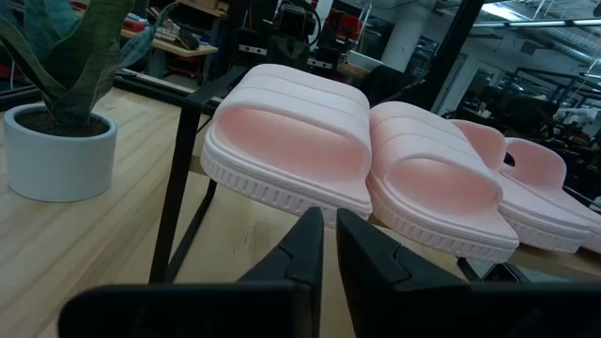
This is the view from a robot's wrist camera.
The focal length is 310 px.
### What's the depth to the point at (66, 181)? Report lengths in millimeters. A rough figure will do.
318 millimetres

### What's the depth to the point at (245, 253)? Report lengths in millimeters. A rough figure will do.
329 millimetres

### What's the depth to the point at (148, 303)? Report lengths in millimeters. A rough figure will do.
35 millimetres

### What's the depth to the point at (258, 51)? Report lengths in millimeters. A rough figure will do.
540 millimetres

### What's the depth to the point at (384, 192)? Report lengths in millimeters. A rough figure will do.
185 millimetres

### What's the depth to the point at (62, 47)? Report lengths in millimeters. A rough figure will do.
261 millimetres

